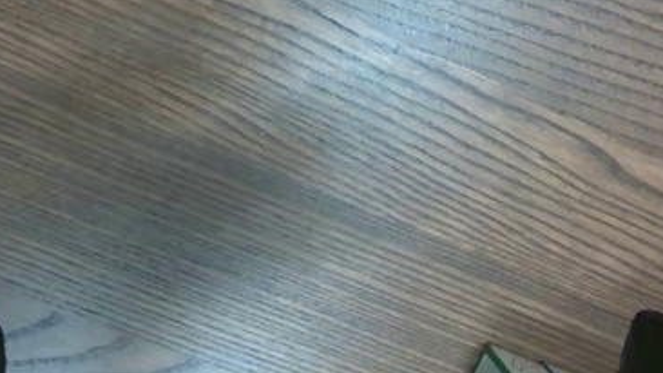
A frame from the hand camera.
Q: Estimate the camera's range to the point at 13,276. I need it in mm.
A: About 243 millimetres
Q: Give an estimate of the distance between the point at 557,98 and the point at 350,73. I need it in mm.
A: About 93 millimetres
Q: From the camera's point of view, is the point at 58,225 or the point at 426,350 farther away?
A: The point at 426,350
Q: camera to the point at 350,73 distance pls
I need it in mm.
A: About 244 millimetres
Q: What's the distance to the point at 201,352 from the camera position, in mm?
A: About 264 millimetres
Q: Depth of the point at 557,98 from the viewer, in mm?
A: About 260 millimetres
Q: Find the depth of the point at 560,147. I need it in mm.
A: About 265 millimetres
